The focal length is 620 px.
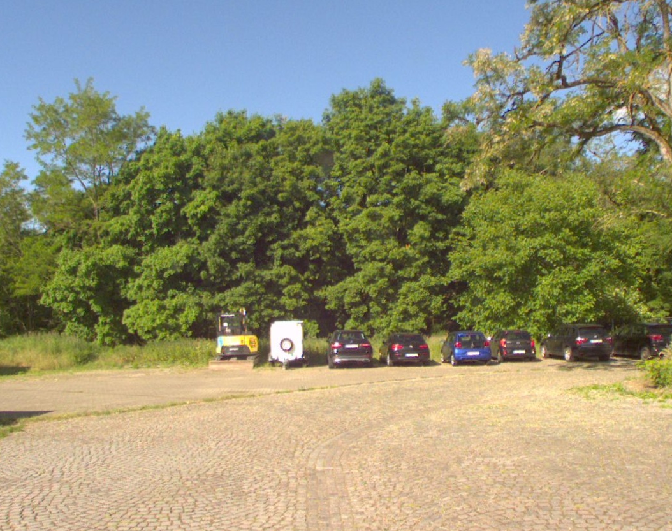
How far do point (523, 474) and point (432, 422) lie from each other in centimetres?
395

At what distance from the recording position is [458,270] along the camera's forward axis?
121 feet

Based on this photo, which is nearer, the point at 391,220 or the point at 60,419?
the point at 60,419

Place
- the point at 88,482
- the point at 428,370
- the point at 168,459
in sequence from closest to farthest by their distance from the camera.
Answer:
the point at 88,482, the point at 168,459, the point at 428,370

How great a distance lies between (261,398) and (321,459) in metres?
7.86

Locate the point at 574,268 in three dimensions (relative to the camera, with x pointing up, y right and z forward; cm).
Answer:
(-30, 1300, 3463)

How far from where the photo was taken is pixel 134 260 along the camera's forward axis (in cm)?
4010

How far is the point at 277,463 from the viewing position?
7191mm

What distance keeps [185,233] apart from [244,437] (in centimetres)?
3603

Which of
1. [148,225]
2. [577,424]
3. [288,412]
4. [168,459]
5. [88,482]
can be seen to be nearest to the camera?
[88,482]

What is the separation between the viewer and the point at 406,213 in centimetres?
4506

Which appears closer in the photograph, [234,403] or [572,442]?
[572,442]

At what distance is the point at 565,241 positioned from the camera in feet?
111

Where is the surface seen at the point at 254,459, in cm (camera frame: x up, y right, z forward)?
(-238, -103, 741)

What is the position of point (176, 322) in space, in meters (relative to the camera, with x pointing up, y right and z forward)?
(-3.45, -9.65, 36.42)

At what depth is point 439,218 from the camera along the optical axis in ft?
134

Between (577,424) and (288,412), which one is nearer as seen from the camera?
(577,424)

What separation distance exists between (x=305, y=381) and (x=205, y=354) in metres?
12.4

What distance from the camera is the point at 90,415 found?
12710 mm

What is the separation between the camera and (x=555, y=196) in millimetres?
34785

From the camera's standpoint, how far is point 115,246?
41174 millimetres

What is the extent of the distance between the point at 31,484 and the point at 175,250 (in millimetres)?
32188

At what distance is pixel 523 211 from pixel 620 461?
30213 millimetres
